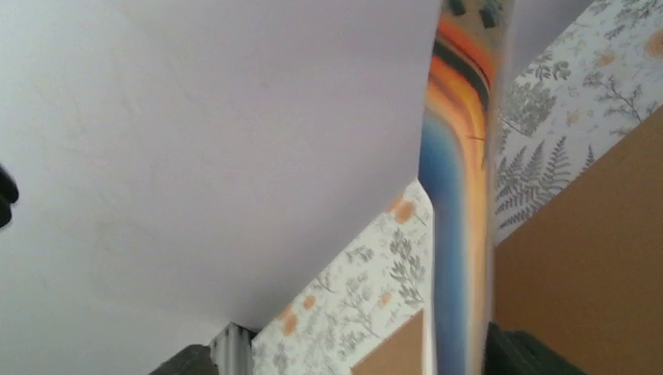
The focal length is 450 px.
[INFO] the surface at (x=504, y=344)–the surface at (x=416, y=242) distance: 38.5 cm
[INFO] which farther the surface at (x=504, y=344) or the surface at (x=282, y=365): the surface at (x=282, y=365)
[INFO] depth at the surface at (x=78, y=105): 48.1 cm
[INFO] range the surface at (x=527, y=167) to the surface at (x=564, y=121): 5.2 cm
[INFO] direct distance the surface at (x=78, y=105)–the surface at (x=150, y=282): 25.2 cm
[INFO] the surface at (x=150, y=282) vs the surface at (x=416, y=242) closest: the surface at (x=416, y=242)
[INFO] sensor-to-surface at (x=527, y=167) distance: 40.4 cm
